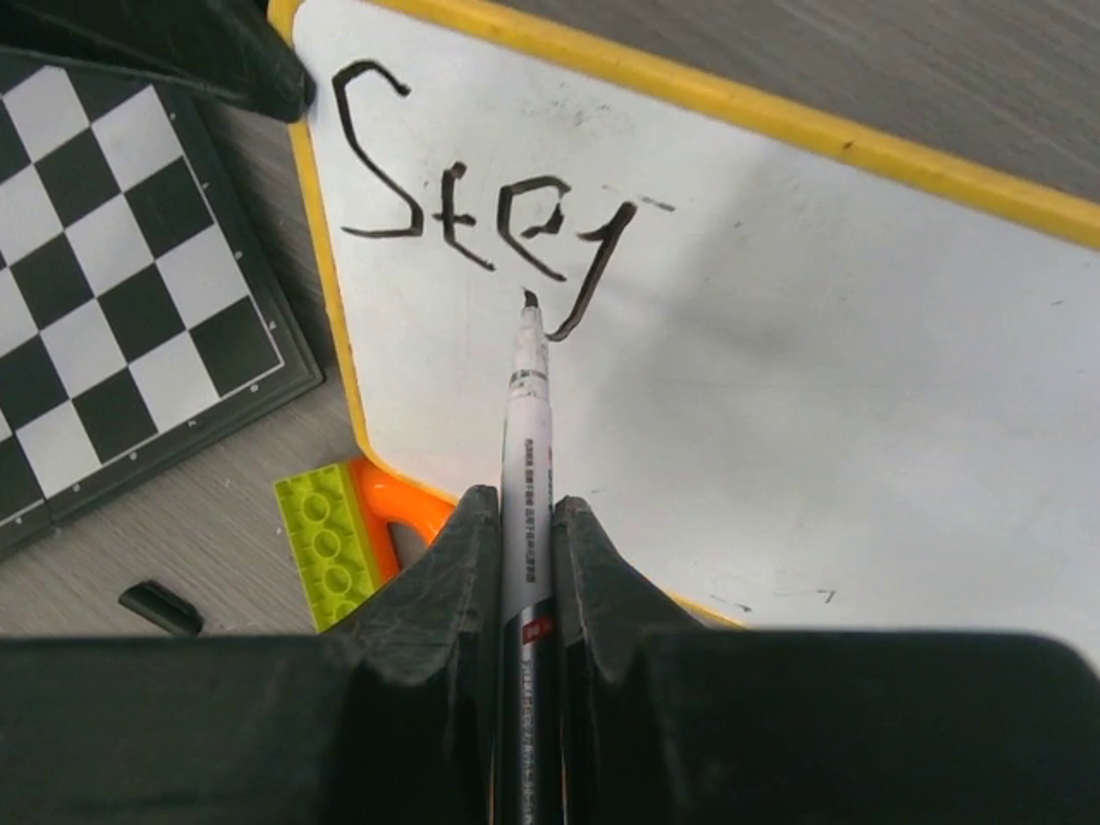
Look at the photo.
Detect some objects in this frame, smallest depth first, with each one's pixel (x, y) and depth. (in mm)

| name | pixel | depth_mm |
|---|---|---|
| yellow-green toy block | [320, 509] | 321 |
| orange plastic handle | [385, 499] | 328 |

